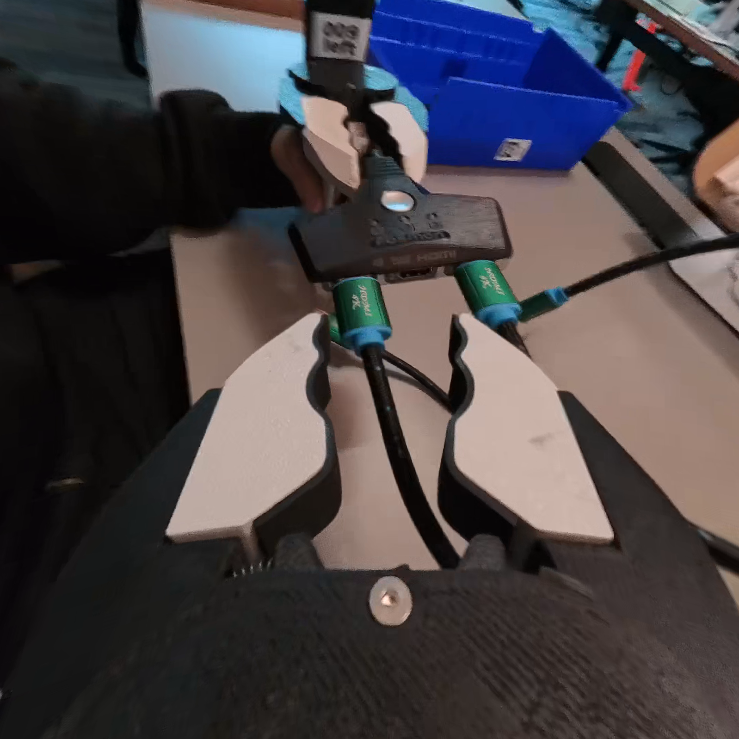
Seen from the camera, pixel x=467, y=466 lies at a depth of 7.4 cm.
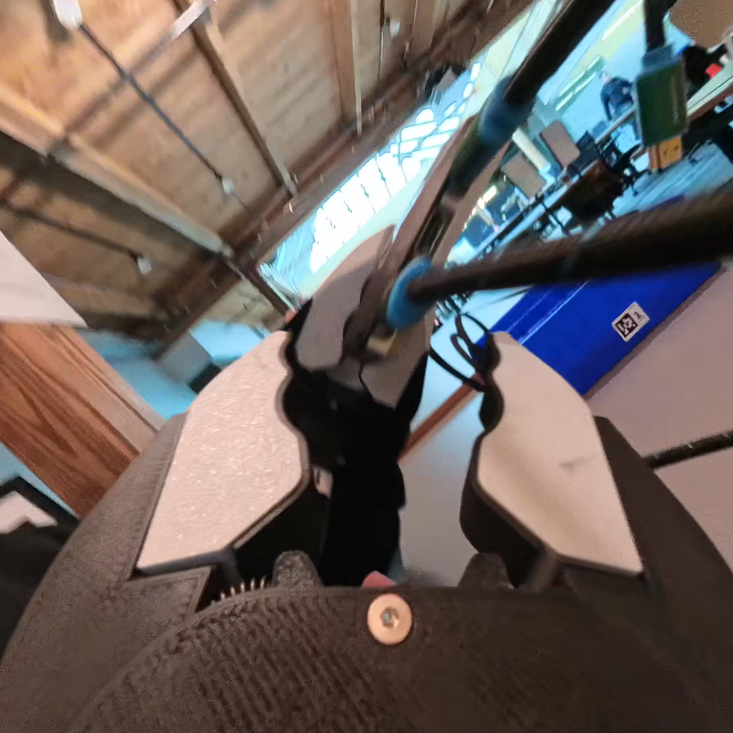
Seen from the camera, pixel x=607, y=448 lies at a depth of 7.7 cm.
